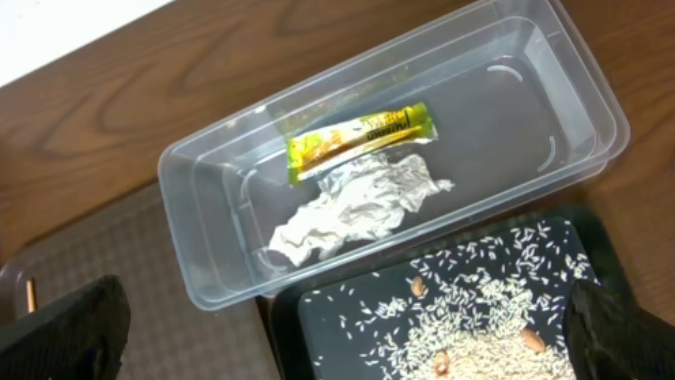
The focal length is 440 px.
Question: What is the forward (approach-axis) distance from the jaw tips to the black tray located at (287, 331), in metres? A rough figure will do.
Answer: 0.22 metres along the approach axis.

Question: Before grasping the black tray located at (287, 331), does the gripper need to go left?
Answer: yes

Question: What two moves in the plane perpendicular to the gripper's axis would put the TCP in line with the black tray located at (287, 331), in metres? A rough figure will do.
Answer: The gripper should go 0.05 metres to the left and 0.24 metres down.

